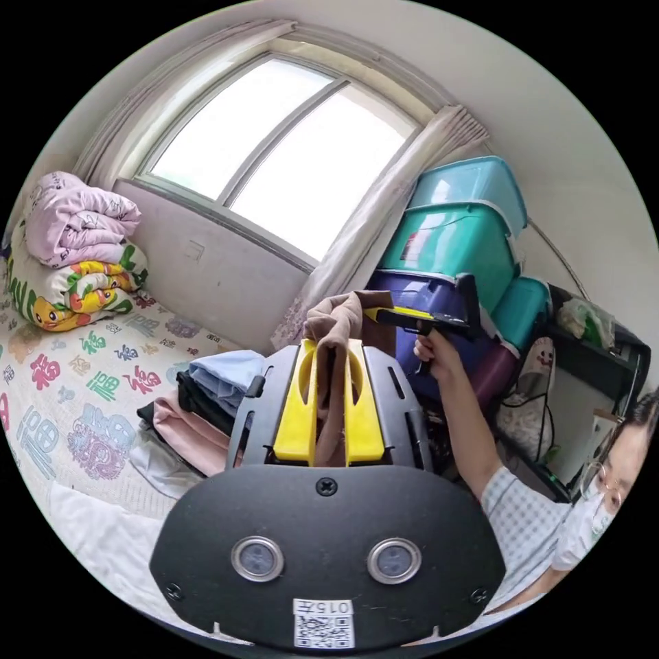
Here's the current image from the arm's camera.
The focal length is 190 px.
The picture puts the spot at pixel (181, 420) at a depth of 32 cm.
The picture puts the spot at pixel (466, 225) at a depth of 47 cm.
The camera sees the spot at pixel (250, 204) at a depth of 90 cm.
The spot at pixel (215, 188) sits 81 cm from the camera.
The direct distance between the spot at pixel (287, 228) and the spot at pixel (250, 204) works out to 27 cm.
